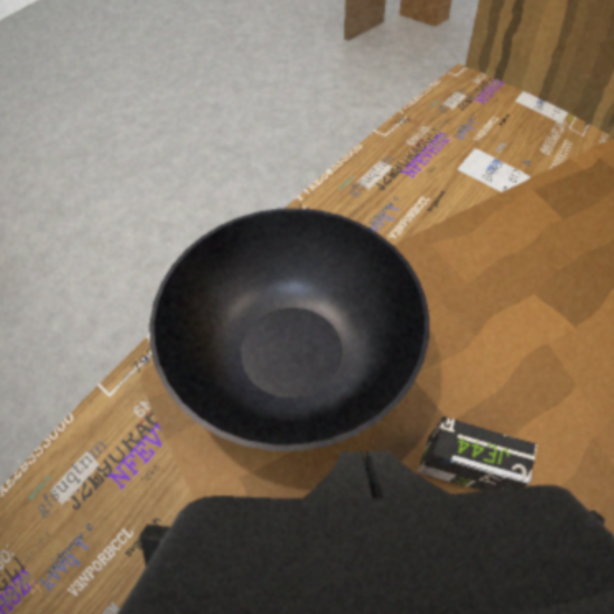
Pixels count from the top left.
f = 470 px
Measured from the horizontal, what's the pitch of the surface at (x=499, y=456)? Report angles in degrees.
about 0 deg
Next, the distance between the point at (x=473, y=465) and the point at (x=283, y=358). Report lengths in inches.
about 5 in
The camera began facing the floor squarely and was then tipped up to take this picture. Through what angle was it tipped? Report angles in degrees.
about 32 deg
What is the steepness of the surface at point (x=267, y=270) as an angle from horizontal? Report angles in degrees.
about 46 deg
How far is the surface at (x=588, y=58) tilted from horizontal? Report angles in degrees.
about 90 deg
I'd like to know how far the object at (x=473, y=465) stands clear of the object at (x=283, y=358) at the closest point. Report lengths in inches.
about 1 in
